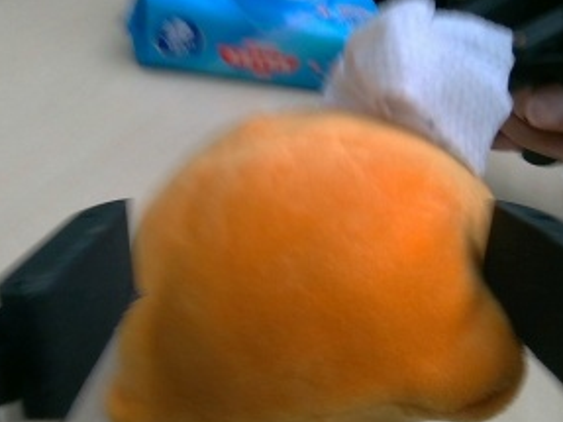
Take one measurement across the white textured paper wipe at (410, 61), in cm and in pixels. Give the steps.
Real size ≈ 5.6 cm
Edges: (354, 35), (510, 109)
Apparent size = √((510 - 354)² + (109 - 35)²) = 173 px
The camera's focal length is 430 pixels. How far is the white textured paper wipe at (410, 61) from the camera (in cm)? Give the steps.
Distance from the camera = focal length × real size / apparent size = 430 × 5.6 / 173 = 13.9 cm
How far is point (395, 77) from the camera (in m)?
0.130
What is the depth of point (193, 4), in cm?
30.5
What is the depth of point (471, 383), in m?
0.085
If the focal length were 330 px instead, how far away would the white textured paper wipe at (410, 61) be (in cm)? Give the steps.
Distance from the camera = focal length × real size / apparent size = 330 × 5.6 / 173 = 10.7 cm
